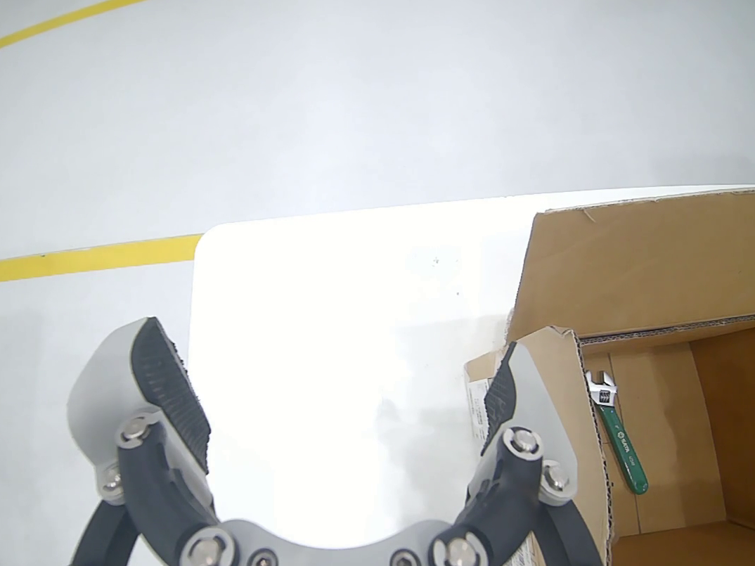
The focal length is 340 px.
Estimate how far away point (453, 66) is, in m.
1.267
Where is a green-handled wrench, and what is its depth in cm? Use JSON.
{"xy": [621, 439], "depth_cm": 38.9}
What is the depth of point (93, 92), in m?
1.459
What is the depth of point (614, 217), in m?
0.207
